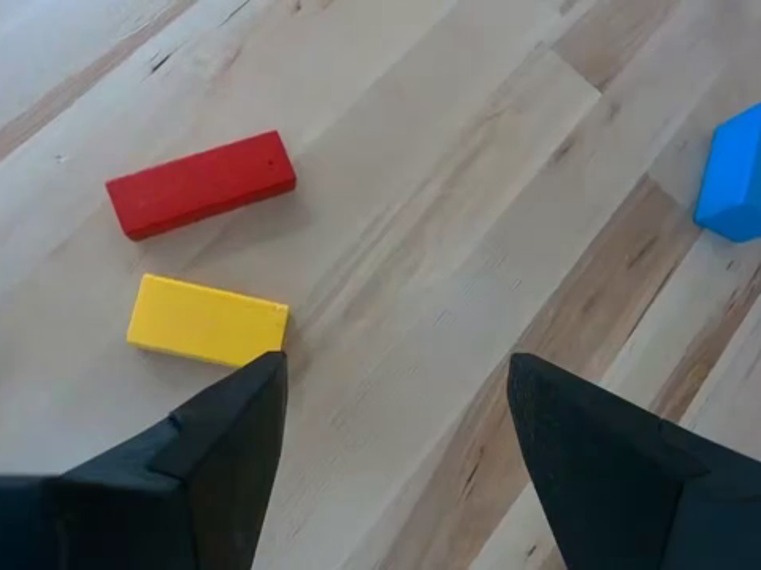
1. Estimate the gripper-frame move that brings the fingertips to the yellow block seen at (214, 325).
7.0 centimeters to the left, 2.9 centimeters down, 9.4 centimeters forward
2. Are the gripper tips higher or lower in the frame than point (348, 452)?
higher
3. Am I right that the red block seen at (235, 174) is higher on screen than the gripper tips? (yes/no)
yes
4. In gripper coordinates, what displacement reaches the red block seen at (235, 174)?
6.4 centimeters to the left, 2.7 centimeters up, 12.7 centimeters forward
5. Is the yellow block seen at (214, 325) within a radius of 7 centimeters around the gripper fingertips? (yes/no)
no
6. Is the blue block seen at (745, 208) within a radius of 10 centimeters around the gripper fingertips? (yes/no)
no
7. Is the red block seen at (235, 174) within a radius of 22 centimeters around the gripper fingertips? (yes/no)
yes
